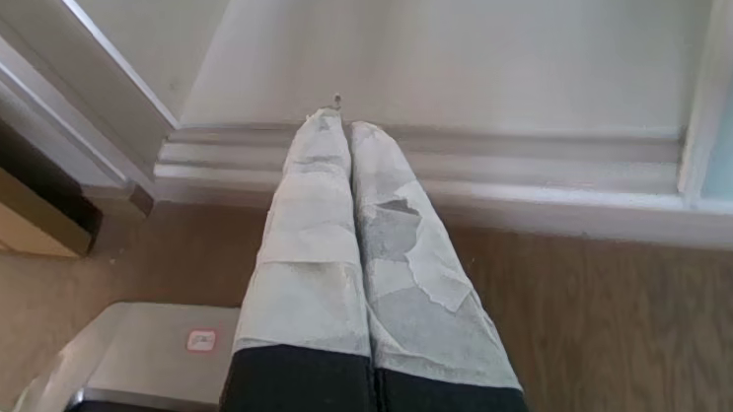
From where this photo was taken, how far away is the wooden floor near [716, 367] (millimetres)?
around 711mm
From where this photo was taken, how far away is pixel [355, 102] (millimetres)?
around 931mm
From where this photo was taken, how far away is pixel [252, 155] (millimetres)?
around 935mm
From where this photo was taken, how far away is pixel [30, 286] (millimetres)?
around 1011mm
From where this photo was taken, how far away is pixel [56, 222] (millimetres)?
around 947mm
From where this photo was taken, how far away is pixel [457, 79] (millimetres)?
around 910mm
